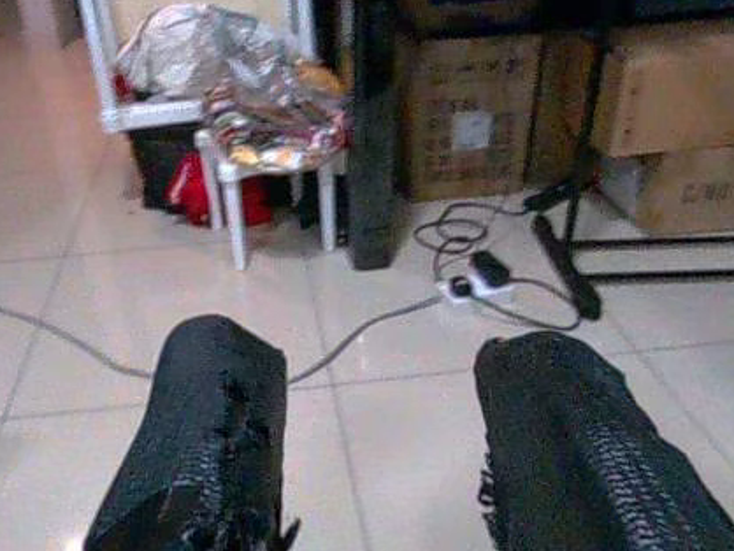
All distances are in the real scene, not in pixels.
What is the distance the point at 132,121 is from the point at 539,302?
3.274 ft

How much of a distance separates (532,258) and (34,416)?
3.346 ft

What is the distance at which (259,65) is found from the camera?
1.29m

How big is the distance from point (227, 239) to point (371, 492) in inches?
31.76

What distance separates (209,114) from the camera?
1.41m

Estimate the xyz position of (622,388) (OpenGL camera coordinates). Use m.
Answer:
(0.030, -0.013, -0.087)

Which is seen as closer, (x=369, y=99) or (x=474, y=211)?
(x=369, y=99)

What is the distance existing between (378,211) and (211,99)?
1.314 feet

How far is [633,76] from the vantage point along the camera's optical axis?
1.42 meters

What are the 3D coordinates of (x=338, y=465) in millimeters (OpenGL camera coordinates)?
(-44, -284, -1062)

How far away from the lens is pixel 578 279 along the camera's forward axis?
1.42 m

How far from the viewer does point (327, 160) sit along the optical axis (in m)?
1.41

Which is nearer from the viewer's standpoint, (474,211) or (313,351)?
(313,351)

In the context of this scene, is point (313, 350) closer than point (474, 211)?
Yes

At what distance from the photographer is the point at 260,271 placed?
5.016ft

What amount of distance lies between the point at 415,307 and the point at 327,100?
0.43m

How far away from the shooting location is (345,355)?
128.0cm

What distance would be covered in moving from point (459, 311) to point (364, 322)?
0.18 metres

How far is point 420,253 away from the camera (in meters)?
1.57

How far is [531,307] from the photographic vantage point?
55.01 inches

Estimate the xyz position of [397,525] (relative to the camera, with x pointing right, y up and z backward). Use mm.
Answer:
(41, -340, -972)
